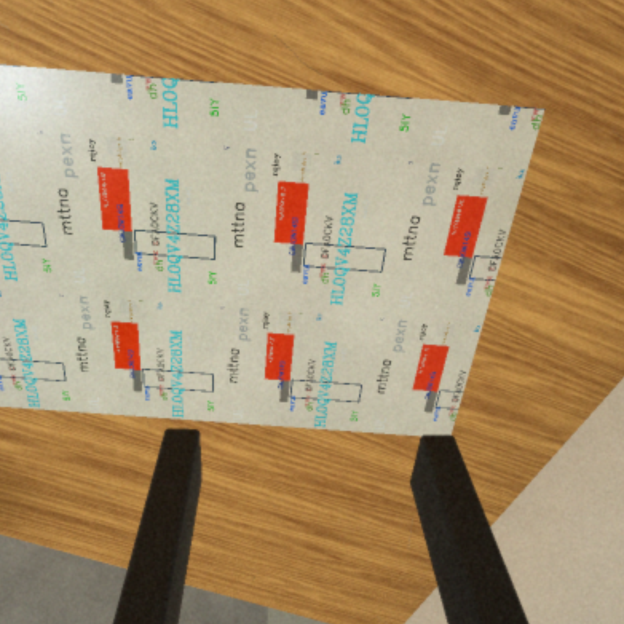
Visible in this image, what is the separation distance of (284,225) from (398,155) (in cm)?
6.8

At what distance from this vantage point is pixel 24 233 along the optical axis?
257 millimetres

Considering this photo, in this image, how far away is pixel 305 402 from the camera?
322 millimetres

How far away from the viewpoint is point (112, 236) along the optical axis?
0.259 meters

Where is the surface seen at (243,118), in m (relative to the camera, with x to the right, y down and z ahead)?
(-0.034, -0.094, 0.229)

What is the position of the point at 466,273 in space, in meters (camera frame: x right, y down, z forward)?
(0.085, -0.022, 0.277)

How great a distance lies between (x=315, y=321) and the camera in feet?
0.953

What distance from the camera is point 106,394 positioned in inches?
12.40

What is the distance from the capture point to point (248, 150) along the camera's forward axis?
0.779 feet

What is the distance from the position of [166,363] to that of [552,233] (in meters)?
0.232

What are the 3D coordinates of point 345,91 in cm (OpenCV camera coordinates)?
(1.6, -10.5, 22.5)

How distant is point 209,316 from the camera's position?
287 millimetres

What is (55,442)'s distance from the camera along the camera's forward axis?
335 millimetres

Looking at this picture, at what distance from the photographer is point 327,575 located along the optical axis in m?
0.412
